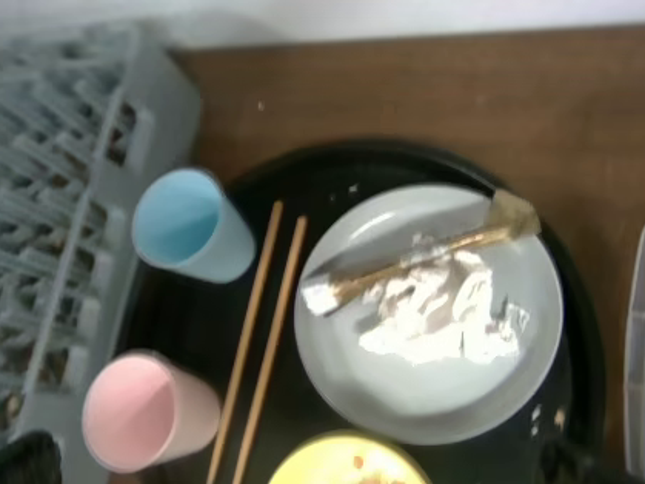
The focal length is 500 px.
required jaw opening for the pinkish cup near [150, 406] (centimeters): 9.1
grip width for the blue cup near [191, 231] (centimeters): 9.6
